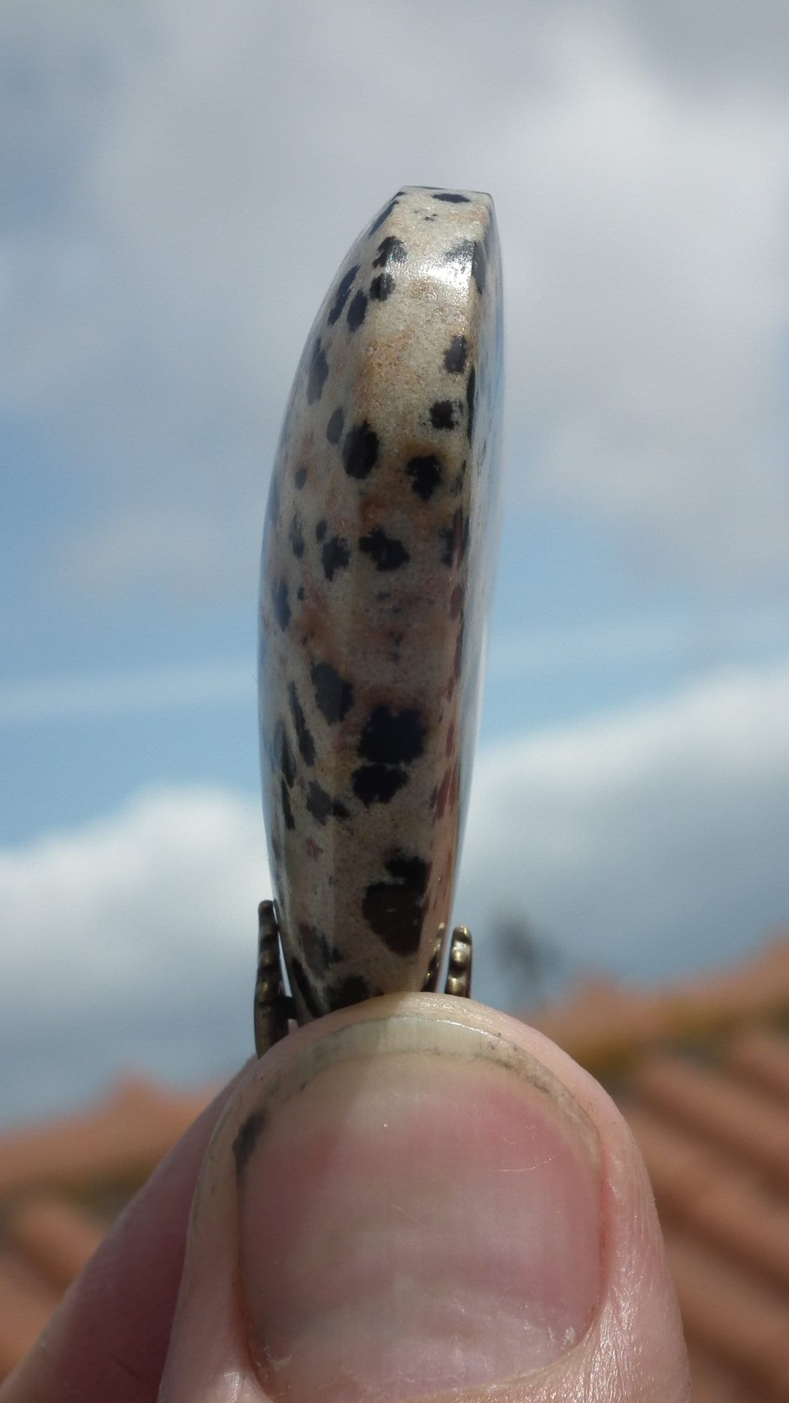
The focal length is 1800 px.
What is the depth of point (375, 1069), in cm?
8.1
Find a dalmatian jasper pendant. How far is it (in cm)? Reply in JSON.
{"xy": [382, 614], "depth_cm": 7.6}
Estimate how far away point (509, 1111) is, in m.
0.08
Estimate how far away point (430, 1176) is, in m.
0.08
